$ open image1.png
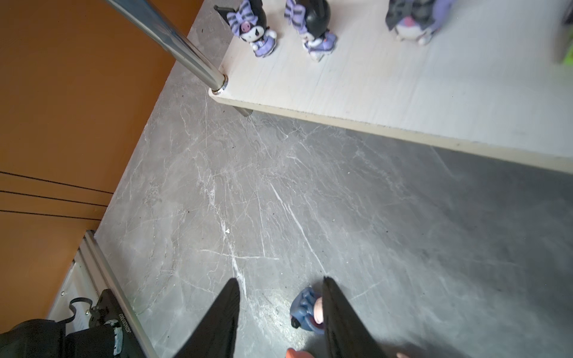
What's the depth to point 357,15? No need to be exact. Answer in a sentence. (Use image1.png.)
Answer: Its depth is about 0.20 m.
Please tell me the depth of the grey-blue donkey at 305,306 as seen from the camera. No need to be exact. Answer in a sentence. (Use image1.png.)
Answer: I'd estimate 0.18 m.
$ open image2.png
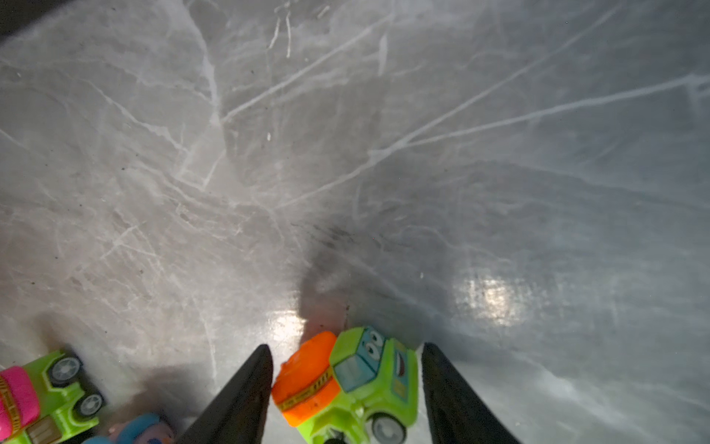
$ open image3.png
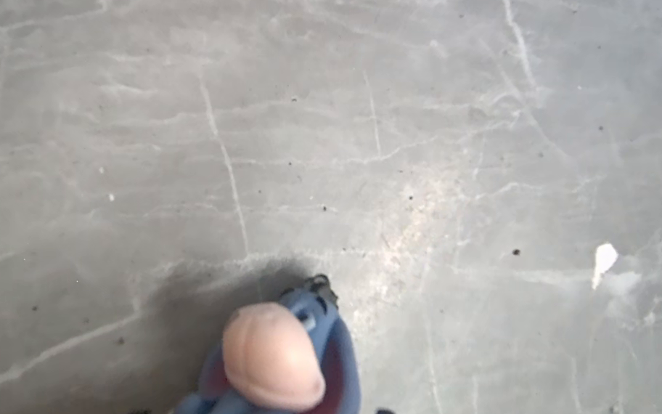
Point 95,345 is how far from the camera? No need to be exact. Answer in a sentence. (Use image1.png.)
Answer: I'd say 0.30 m.
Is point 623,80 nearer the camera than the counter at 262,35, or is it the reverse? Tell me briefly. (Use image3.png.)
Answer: Going with the counter at 262,35.
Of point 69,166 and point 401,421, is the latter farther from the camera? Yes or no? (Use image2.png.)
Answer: no
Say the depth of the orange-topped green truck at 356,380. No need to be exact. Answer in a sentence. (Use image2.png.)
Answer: It's about 0.08 m away.
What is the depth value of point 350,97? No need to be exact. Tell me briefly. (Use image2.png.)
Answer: Around 0.09 m.
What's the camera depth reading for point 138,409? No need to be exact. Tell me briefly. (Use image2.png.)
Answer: About 0.14 m from the camera.
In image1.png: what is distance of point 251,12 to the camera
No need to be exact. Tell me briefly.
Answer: 0.20 m or so.
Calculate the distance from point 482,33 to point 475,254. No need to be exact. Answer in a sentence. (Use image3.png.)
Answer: That's roughly 0.06 m.
